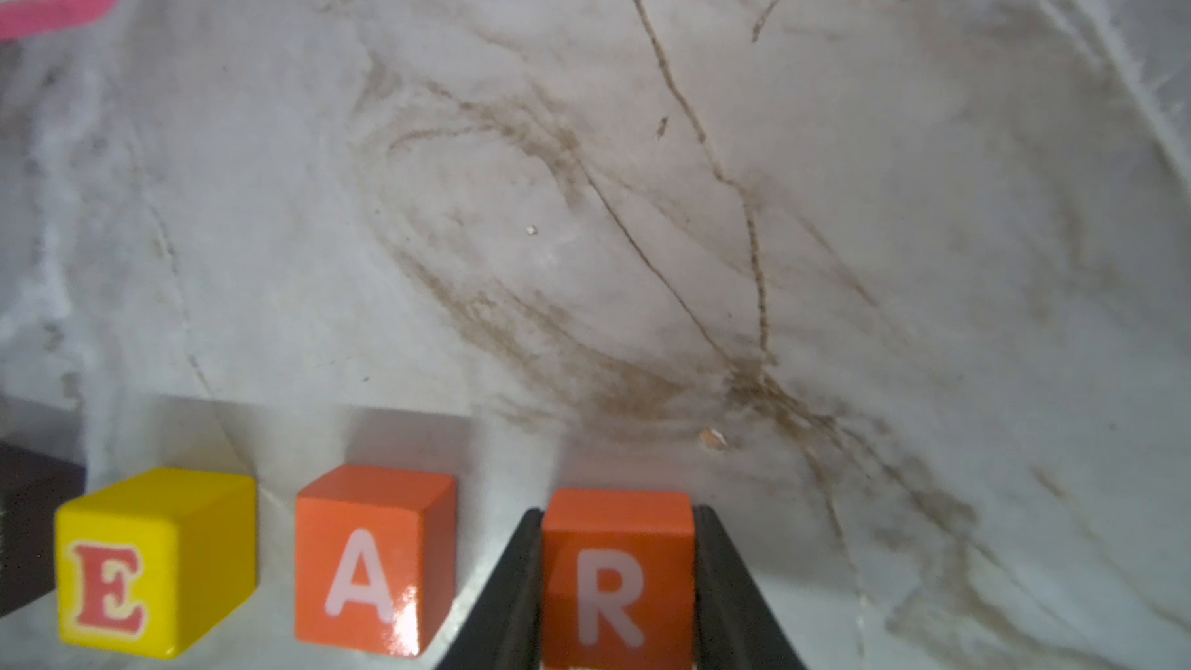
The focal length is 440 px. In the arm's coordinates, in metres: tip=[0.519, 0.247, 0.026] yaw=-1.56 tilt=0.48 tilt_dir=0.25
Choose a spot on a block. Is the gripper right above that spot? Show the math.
Block: pixel (371, 559)
Spot straight below the gripper: (621, 533)
Offset right in the image ≈ -0.051 m
Offset up in the image ≈ -0.003 m
Image right, in the arm's axes = (cos(yaw), sin(yaw)) = (cos(-1.56), sin(-1.56)) = (0.011, -1.000)
Image up, in the arm's axes = (-sin(yaw), cos(yaw)) = (1.000, 0.011)
Move = offset right * image right + offset up * image up = -0.051 * (0.011, -1.000) + (-0.003) * (1.000, 0.011) = (-0.004, 0.051) m
Target = tip + move = (0.519, 0.247) + (-0.004, 0.051) = (0.515, 0.298) m
Distance to move = sqrt((-0.004)^2 + 0.051^2) = 0.051 m
Lined up (within 0.02 m)? 0.051 >= 0.02, so no
